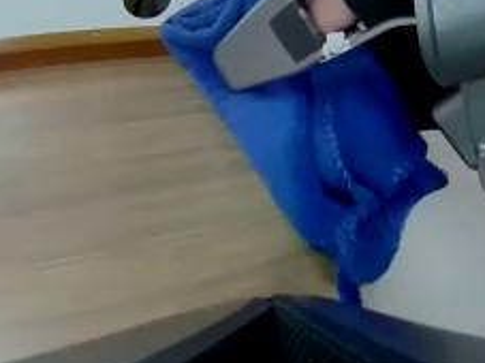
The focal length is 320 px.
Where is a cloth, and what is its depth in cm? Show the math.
Pixel: (323, 124)
Opposite edges: (253, 167), (387, 73)
Size in the image = sqrt((387 - 253)^2 + (167 - 73)^2) = 164 px
True size ≈ 7.6 cm
Distance = focal length * true size / size in the image = 320 * 7.6 / 164 = 14.8 cm
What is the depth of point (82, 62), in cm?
16.5
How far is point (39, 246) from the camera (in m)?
0.11
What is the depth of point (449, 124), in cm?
11.5
